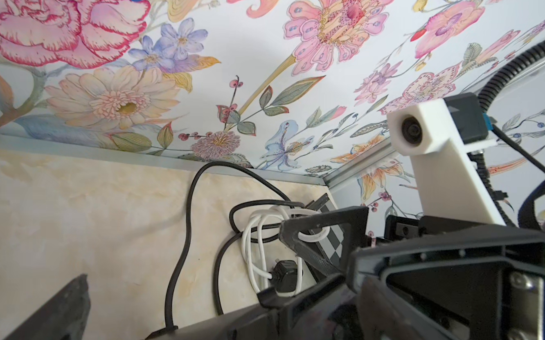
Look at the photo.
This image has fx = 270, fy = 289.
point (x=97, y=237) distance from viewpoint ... 271 millimetres
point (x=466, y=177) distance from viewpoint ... 185 millimetres
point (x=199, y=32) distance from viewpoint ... 256 millimetres
